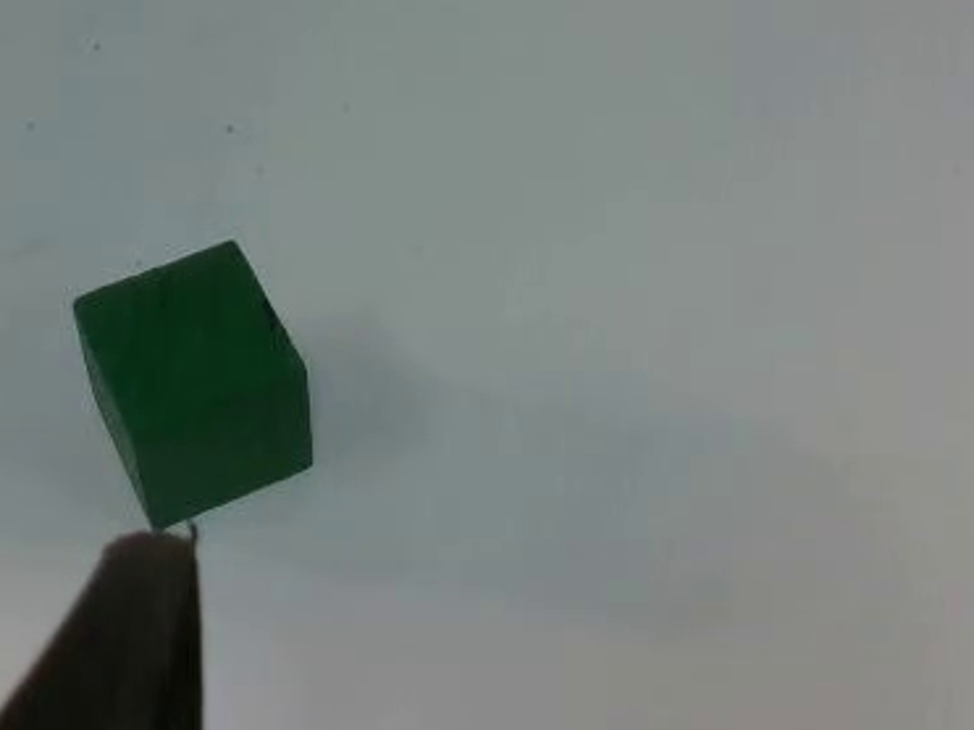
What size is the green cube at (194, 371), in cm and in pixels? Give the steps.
True size ~ 6.5 cm
Opposite edges: (153, 272), (245, 492)
Size in pixels = sqrt((245 - 153)**2 + (492 - 272)**2) = 238 px
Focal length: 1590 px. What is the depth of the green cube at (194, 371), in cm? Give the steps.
Distance = focal length * true size / size in pixels = 1590 * 6.5 / 238 = 43.4 cm
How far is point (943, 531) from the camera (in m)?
0.422
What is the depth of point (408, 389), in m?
0.459
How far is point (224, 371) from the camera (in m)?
0.407
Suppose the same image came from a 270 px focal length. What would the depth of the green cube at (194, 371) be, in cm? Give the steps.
Distance = focal length * true size / size in pixels = 270 * 6.5 / 238 = 7.4 cm
